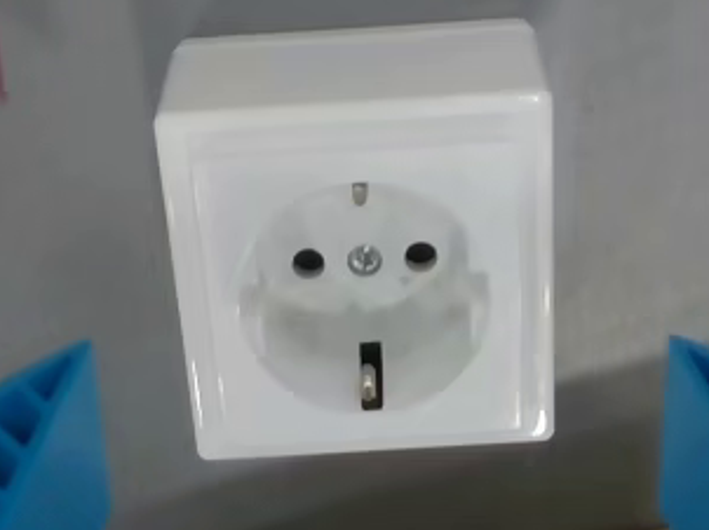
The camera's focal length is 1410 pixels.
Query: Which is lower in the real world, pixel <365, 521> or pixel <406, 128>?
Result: The one that's lower is pixel <365, 521>.
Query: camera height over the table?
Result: The lens's height over the table is 25.4 cm.
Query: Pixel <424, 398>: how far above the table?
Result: Relative to the table, the height of pixel <424, 398> is 4.9 cm.
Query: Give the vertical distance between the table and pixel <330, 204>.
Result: Measured up from the table, pixel <330, 204> is at 3.6 cm.
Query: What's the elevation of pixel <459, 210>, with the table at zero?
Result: Pixel <459, 210> is 4.8 cm above the table.
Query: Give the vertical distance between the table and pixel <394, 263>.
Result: Relative to the table, the height of pixel <394, 263> is 3.2 cm.
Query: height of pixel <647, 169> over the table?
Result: Measured up from the table, pixel <647, 169> is at 0.0 cm.
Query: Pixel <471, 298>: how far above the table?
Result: Measured up from the table, pixel <471, 298> is at 4.4 cm.
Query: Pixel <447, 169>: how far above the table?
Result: Relative to the table, the height of pixel <447, 169> is 4.8 cm.
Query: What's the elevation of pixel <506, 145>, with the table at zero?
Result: Relative to the table, the height of pixel <506, 145> is 4.8 cm.
